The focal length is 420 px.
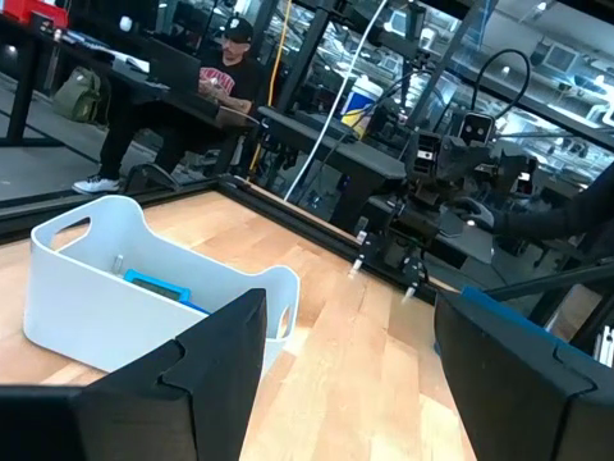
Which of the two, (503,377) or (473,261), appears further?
(473,261)

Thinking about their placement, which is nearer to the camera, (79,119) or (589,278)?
(589,278)

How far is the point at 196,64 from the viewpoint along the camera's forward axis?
2.262 metres

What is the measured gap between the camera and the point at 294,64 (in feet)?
4.108

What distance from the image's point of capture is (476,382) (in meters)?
0.083

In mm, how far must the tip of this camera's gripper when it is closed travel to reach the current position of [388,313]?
549

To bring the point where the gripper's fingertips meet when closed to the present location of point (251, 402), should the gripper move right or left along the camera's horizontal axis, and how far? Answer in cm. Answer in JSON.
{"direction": "left", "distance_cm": 2.3}

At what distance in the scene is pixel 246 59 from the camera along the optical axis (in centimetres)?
287.1

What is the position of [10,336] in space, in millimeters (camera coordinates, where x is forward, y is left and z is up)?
(297, 214, -76)

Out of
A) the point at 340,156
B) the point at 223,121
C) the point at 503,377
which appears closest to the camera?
the point at 503,377

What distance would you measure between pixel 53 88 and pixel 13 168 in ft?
6.121

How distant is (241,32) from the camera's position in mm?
2778

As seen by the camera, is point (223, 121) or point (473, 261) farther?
point (223, 121)

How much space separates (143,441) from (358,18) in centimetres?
136.2

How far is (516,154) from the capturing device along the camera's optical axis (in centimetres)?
58.5

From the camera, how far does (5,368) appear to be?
27.2 cm

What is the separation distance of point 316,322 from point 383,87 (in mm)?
1180

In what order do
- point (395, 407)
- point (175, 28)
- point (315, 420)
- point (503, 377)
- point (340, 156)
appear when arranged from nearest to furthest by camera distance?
point (503, 377) → point (315, 420) → point (395, 407) → point (340, 156) → point (175, 28)

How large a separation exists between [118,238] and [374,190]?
2.784 feet

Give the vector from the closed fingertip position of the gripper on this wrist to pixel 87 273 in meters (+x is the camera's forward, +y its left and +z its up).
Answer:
(0.160, 0.154, -0.008)

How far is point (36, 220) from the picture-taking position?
0.420 metres

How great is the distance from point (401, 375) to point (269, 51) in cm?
288.6

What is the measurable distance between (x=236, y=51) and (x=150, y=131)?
31.25 inches

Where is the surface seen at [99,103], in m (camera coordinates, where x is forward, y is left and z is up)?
(3.785, 1.898, 1.162)

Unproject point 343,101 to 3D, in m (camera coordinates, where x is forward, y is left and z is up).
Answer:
(1.511, -0.133, 0.468)

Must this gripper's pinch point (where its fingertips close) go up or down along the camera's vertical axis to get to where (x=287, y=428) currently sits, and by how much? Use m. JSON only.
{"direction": "down", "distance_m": 0.140}

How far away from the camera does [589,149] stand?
3.247m
